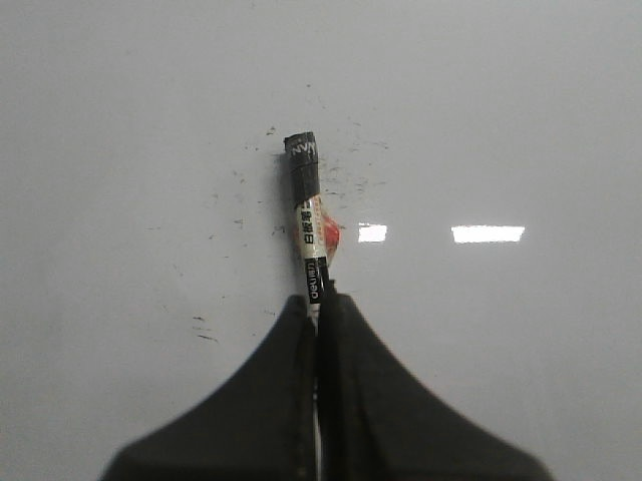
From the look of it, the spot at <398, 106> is 341 mm from the camera.
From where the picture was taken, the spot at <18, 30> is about 348 mm away.
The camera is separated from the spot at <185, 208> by 333 mm.
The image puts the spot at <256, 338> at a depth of 326 mm.
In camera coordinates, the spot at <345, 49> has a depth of 345 mm.
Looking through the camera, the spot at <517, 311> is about 327 mm away.
